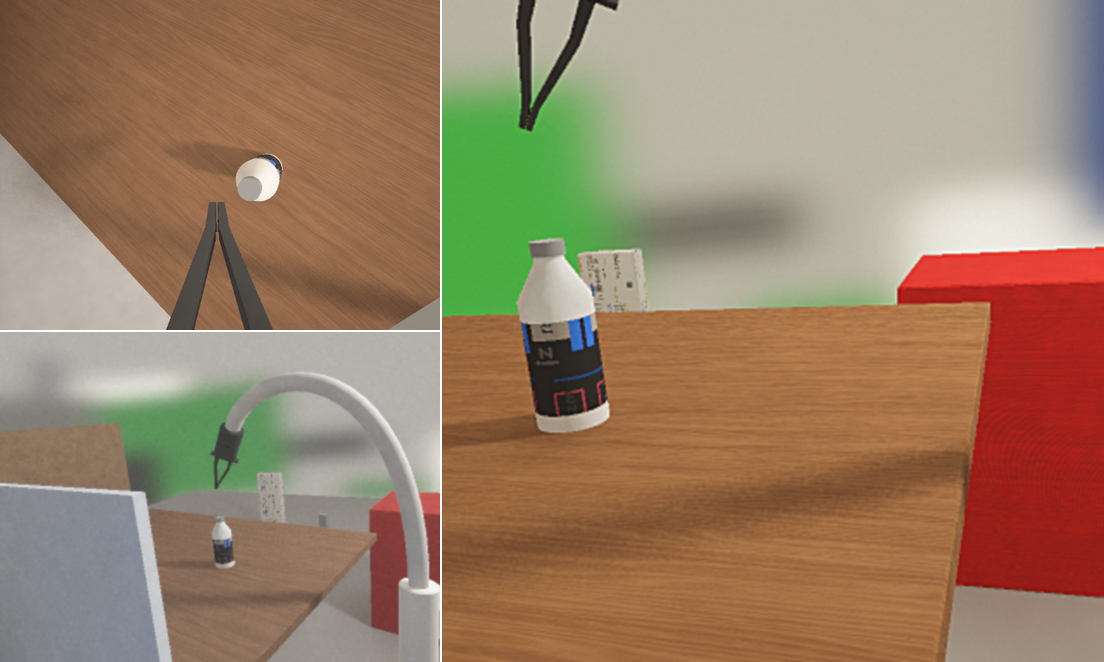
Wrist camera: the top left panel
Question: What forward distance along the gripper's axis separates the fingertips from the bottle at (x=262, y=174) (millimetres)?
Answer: 102mm

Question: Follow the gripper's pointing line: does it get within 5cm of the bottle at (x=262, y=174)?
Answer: No

